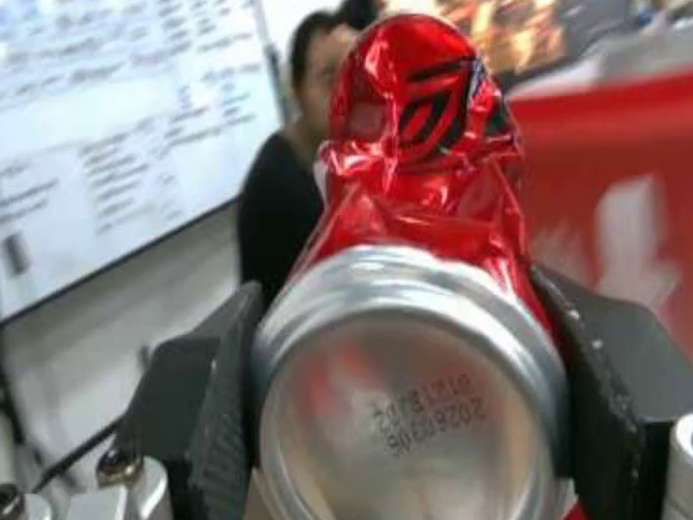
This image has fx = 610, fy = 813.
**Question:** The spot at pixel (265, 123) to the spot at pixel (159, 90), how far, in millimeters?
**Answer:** About 589 mm

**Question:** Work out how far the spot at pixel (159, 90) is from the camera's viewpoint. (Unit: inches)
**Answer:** About 100.7 in

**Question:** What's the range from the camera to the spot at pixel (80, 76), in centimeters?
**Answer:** About 229.8 cm

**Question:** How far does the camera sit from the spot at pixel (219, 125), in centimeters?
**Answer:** About 279.6 cm

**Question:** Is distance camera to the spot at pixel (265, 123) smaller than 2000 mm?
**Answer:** Nope

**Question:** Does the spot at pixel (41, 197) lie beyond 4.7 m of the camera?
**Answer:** Nope

